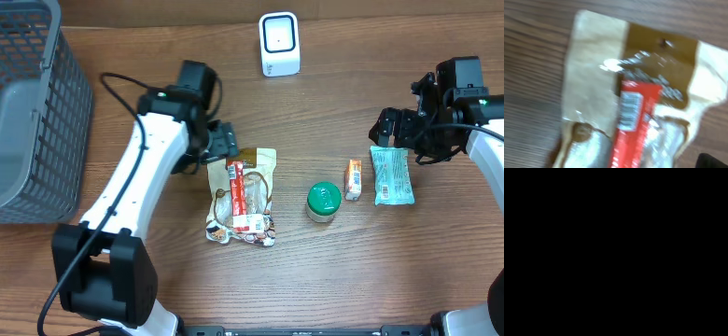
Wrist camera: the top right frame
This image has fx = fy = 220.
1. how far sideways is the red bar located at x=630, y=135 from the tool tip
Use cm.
The sideways correction needed to align the end effector with the red bar located at x=630, y=135 is 3.7 cm to the right.
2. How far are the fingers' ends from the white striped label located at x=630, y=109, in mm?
Straight-line range from the fingertips to the white striped label located at x=630, y=109: 92 mm.
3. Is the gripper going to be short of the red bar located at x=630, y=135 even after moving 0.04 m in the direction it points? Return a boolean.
true
